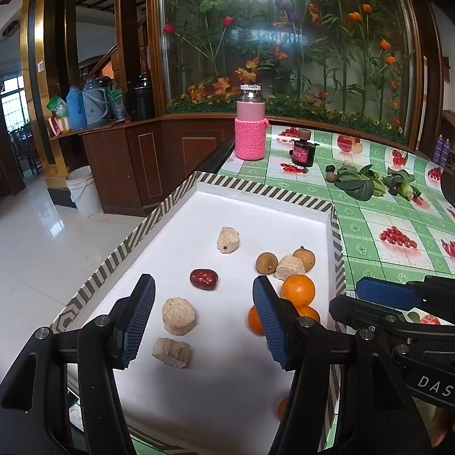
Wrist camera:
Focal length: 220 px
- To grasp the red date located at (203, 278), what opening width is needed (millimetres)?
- Around 28 mm.
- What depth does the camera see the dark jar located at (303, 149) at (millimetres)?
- Around 453 mm.
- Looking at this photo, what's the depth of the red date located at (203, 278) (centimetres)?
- Around 20.6 cm.
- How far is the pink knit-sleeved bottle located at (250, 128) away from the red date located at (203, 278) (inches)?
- Around 15.3 in.
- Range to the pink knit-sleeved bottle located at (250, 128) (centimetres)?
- Around 45.2 cm.
